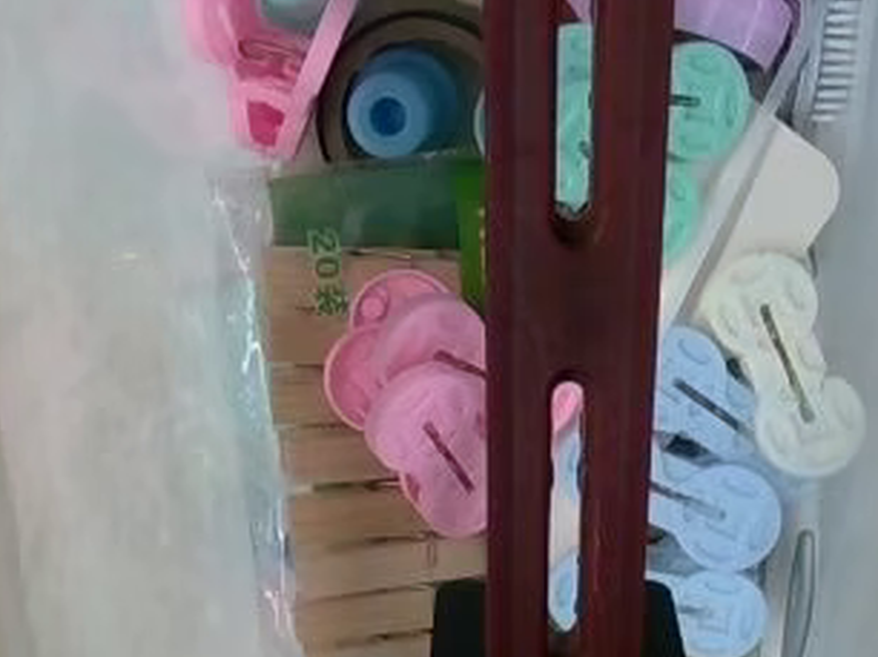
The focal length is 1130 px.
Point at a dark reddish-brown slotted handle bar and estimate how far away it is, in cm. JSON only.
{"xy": [572, 282], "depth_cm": 13.9}
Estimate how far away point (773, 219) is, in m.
0.265
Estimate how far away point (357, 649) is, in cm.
30.0
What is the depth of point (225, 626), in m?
0.322
